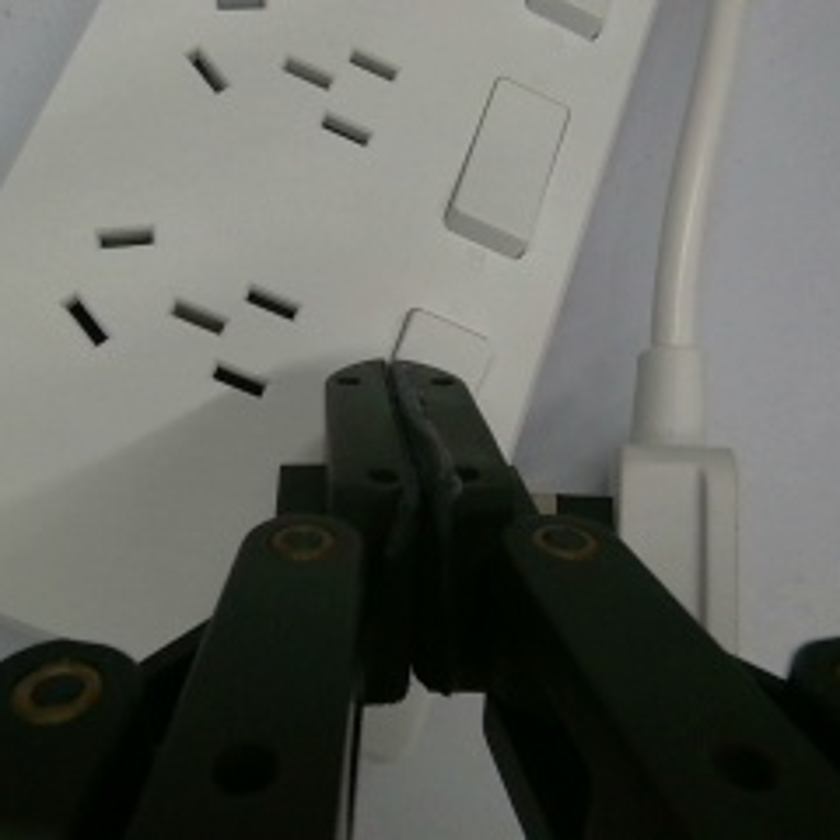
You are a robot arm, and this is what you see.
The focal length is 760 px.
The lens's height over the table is 133 millimetres.
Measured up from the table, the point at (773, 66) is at 0 millimetres.
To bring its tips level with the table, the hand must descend 23 millimetres.
